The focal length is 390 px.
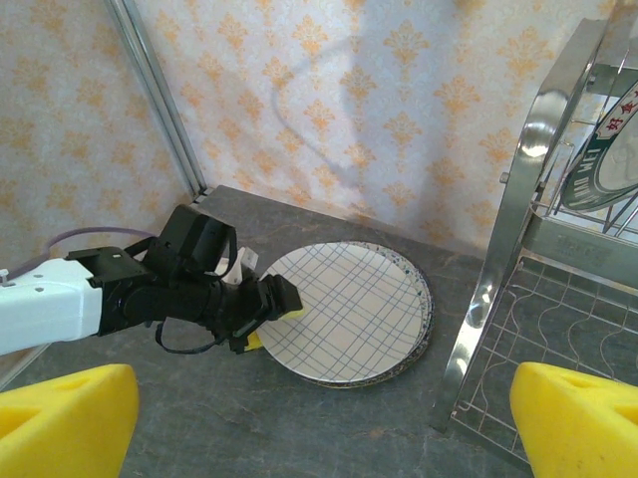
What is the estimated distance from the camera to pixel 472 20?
445 millimetres

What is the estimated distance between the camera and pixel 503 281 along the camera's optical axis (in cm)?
38.3

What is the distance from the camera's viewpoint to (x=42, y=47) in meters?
0.586

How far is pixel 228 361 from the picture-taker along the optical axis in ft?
1.934

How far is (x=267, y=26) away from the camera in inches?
22.69

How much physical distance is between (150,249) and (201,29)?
1.371 feet

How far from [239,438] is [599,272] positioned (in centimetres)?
46.2

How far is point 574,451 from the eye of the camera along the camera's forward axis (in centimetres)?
7.2

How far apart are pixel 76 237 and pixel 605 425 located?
32.45 inches

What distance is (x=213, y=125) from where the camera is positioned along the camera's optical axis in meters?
0.787

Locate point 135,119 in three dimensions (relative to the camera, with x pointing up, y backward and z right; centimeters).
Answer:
(22.6, -75.4, -36.6)

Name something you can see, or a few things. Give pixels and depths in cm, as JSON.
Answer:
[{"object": "plate", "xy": [349, 309], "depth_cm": 60.0}, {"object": "dish rack", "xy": [493, 279], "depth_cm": 34.6}]

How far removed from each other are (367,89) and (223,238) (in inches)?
12.29

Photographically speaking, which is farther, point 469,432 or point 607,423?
point 469,432

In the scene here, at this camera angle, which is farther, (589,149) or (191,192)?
(191,192)

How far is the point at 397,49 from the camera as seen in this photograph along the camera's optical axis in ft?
1.666

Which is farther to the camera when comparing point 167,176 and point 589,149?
point 167,176

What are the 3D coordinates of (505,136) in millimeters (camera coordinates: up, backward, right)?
(132, -515, 243)
